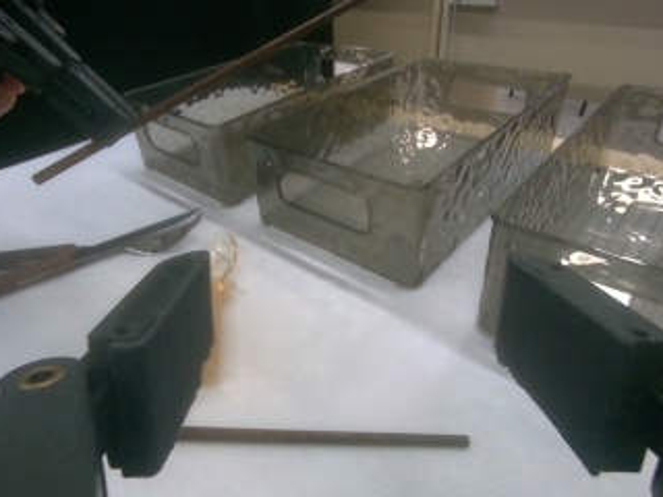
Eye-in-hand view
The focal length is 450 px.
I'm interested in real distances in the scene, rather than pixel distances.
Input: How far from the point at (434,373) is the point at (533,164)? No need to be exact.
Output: About 25 centimeters apart.
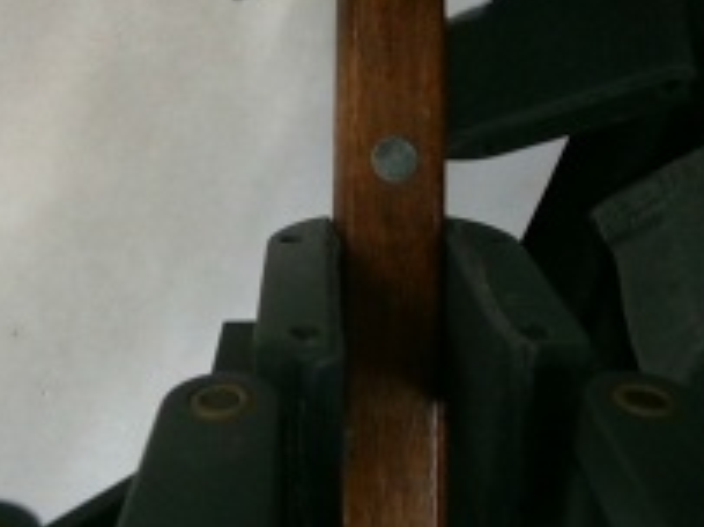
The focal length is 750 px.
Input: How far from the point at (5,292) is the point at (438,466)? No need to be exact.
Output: About 10 centimeters apart.
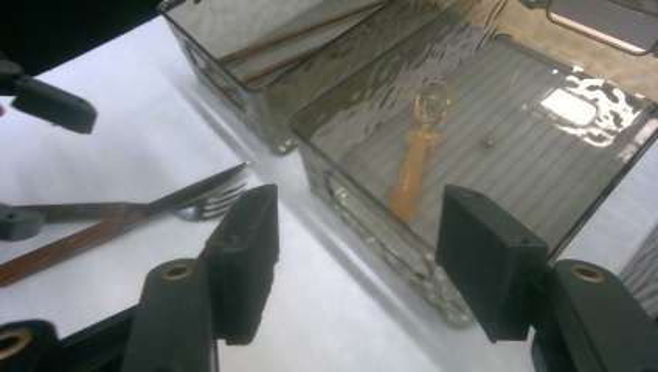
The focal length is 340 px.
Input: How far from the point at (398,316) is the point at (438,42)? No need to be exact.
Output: About 21 centimeters apart.
